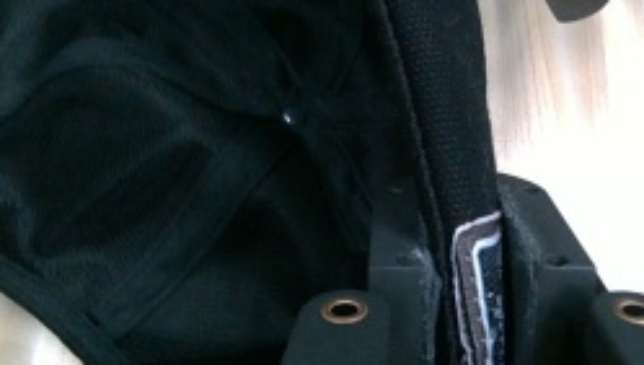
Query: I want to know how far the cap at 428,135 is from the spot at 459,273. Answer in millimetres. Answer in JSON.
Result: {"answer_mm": 20}
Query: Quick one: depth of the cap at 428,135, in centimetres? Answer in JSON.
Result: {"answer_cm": 7.7}
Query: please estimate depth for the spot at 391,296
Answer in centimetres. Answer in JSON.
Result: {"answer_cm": 7.5}
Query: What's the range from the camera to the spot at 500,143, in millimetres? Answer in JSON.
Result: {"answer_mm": 188}
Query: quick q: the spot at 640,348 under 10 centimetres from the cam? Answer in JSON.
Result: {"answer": true}
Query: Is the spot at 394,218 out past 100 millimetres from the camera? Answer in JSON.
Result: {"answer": false}
